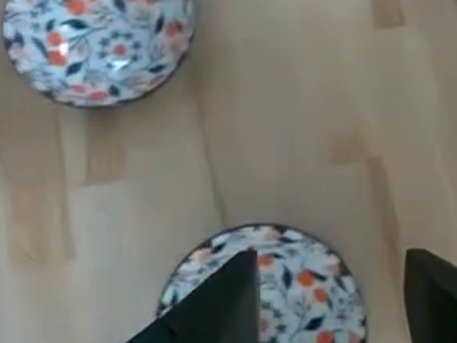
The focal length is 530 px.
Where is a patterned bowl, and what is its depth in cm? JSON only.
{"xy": [98, 13], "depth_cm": 37.1}
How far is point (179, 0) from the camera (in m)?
0.349
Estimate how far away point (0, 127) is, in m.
0.370
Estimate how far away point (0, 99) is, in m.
0.374
